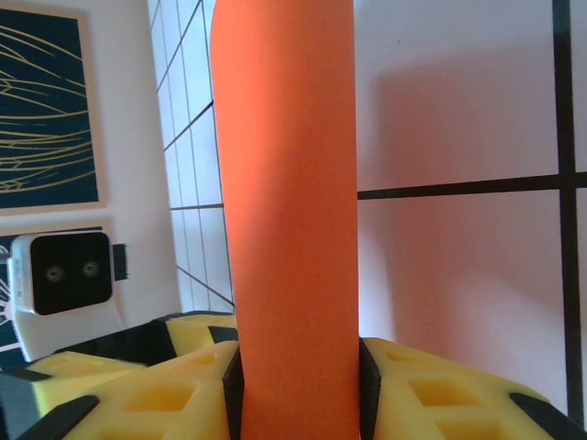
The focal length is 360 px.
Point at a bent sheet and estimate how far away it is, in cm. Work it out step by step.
Pixel: (289, 183)
Edges: (226, 221), (356, 218)
Span in pixels = √((356 − 226)² + (221 − 218)²) = 130 px
True span ≈ 2.6 cm
Distance from the camera = focal length × true span ÷ span in pixels = 360 × 2.6 ÷ 130 = 7.2 cm
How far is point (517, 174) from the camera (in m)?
0.10
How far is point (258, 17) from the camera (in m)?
0.07
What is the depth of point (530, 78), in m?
0.10
